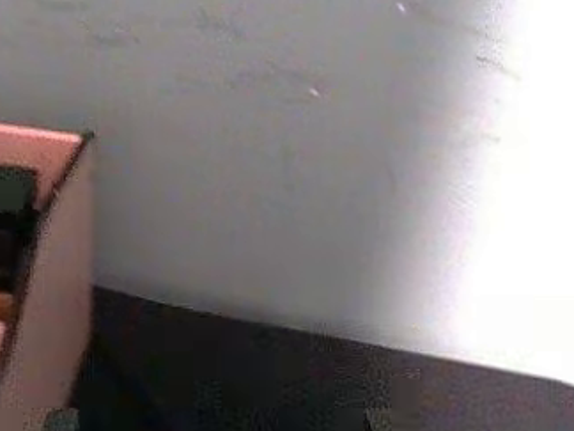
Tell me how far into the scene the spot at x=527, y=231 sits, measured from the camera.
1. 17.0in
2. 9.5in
1. 17.0in
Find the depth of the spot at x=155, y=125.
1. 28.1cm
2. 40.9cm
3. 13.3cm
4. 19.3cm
2. 40.9cm
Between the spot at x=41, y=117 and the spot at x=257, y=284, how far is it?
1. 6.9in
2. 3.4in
1. 6.9in
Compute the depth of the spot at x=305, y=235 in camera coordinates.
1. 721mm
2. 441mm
2. 441mm
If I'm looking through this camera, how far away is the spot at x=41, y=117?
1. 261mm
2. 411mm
2. 411mm
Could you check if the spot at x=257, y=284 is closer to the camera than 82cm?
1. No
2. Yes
2. Yes
